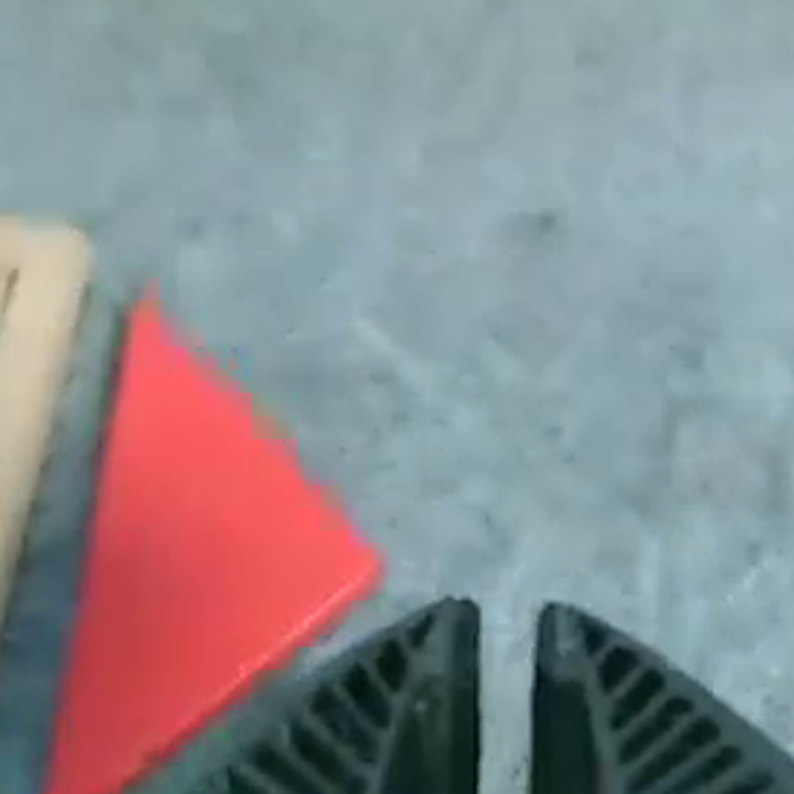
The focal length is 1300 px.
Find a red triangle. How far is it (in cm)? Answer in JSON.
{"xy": [223, 558], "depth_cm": 21.7}
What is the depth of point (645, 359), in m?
0.25
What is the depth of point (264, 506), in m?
0.22
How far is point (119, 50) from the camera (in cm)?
26.6
